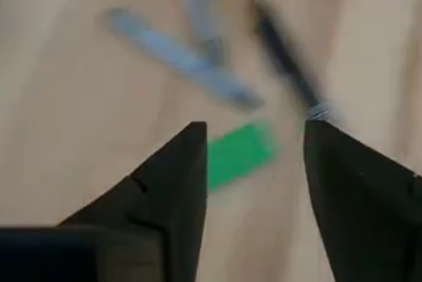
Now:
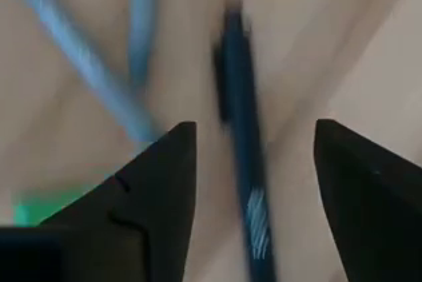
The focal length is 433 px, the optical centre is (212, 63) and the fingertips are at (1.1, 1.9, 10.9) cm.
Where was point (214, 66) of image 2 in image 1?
[260, 35]
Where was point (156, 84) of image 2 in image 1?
[228, 55]
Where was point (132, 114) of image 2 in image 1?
[220, 79]
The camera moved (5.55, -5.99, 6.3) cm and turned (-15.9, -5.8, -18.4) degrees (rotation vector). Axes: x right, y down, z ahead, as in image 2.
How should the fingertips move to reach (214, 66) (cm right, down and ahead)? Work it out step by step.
Match in image 1: (260, 35)
Lens distortion: small
With the camera's turn undone = (260, 35) rotated by (15.9, 5.8, 18.4) degrees = (335, -65)
Disparity in y = -65 − 66 = -131 px
Pixels from centre = -65 − 63 = -128 px
Depth = (focal length × move down − pixels from centre × move ahead) / disparity = (433 × (-5.99) − (-128) × 6.3) / (-131) = (-2593.67 − (-806.4)) / (-131) = -1787.27 / (-131) = 13.6 cm
Right of the camera = (x − centre x) × depth / focal length = (214 − 212) × 13.6 / 433 = 0.1 cm
Down from the camera = (y − centre y) × depth / focal length = (66 − 63) × 13.6 / 433 = 0.1 cm
From the fingertips = (right, down, depth) − fingertips = (0.1, 0.1, 13.6) − (1.1, 1.9, 10.9) = (-1.0, -1.8, 2.7) cm
Would the fingertips close on that exact spot? no
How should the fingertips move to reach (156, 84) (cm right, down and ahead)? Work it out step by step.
Match in image 1: (228, 55)
Lens distortion: small
With the camera's turn undone = (228, 55) rotated by (15.9, 5.8, 18.4) degrees = (295, -54)
Disparity in x = 295 − 156 = 139 px
Pixels from centre = 295 − 212 = 83 px
Depth = (focal length × move right − pixels from centre × move ahead) / disparity = (433 × 5.55 − 83 × 6.3) / 139 = (2403.15 − 522.9) / 139 = 1880.25 / 139 = 13.5 cm
Right of the camera = (x − centre x) × depth / focal length = (156 − 212) × 13.5 / 433 = -1.7 cm
Down from the camera = (y − centre y) × depth / focal length = (84 − 63) × 13.5 / 433 = 0.7 cm
From the fingertips = (right, down, depth) − fingertips = (-1.7, 0.7, 13.5) − (1.1, 1.9, 10.9) = (-2.8, -1.2, 2.6) cm
Would the fingertips close on that exact spot? no
